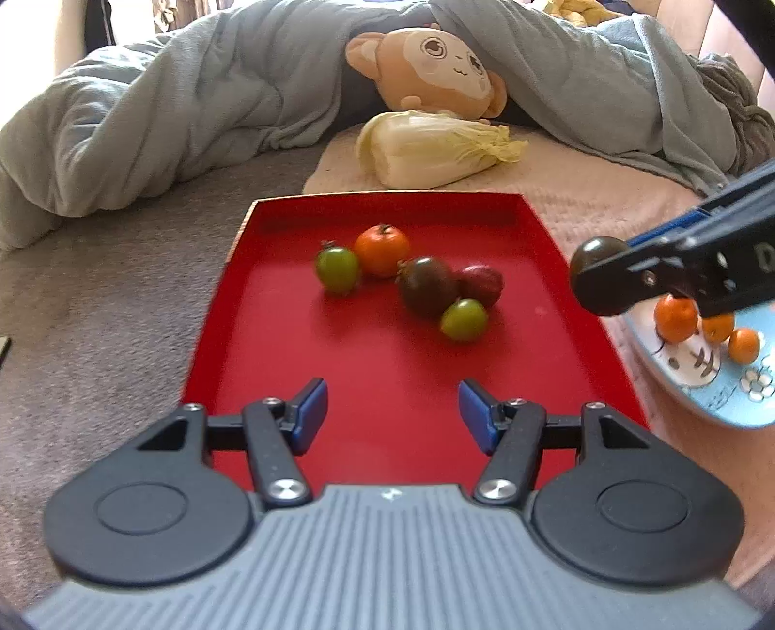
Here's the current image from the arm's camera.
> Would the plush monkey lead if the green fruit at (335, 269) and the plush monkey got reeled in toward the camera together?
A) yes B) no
B) no
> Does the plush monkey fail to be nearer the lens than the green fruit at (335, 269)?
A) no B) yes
B) yes
